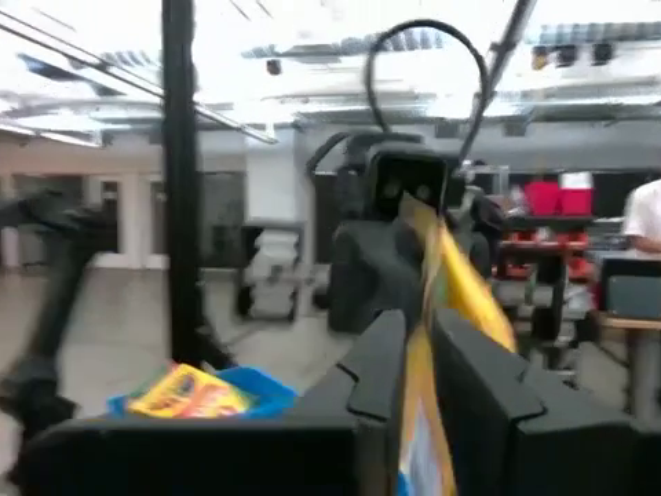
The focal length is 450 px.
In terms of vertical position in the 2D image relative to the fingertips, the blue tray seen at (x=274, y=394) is further down.
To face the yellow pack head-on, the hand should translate 189 mm left and 230 mm down.
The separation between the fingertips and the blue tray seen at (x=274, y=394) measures 402 mm.
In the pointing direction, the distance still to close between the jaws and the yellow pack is 262 mm.
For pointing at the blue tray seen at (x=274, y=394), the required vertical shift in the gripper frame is down.
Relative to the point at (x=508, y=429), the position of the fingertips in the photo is higher.
